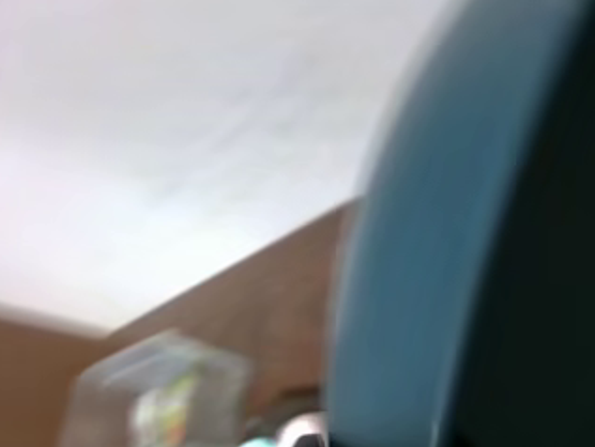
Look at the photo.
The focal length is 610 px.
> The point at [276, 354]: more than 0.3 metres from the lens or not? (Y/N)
Y
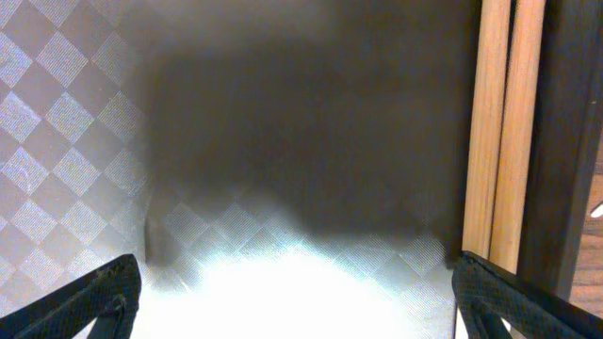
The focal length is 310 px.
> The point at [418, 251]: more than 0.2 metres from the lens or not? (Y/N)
N
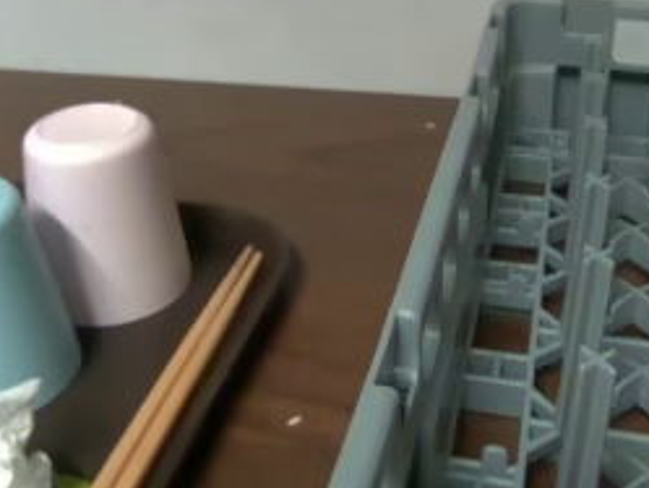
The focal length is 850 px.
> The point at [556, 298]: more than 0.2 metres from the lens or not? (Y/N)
Y
